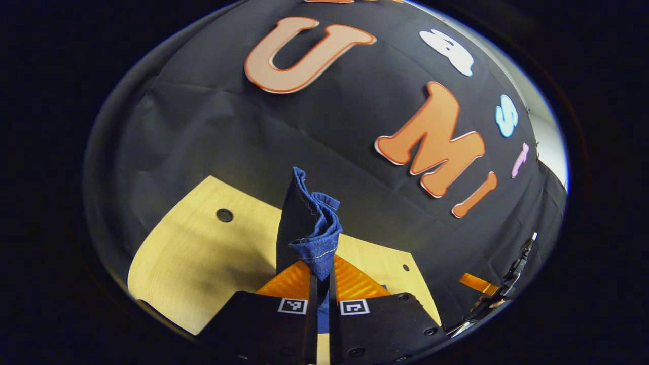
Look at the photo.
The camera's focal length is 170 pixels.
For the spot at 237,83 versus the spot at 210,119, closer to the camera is the spot at 237,83.
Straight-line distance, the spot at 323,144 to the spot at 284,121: 12.4 centimeters.
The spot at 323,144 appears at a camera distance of 41.7 centimeters.
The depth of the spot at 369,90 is 31.2 centimeters.
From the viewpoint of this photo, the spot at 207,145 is 40.3 centimeters away.
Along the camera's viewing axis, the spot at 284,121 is 37.6 centimeters out.
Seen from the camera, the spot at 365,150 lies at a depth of 42.1 centimeters.
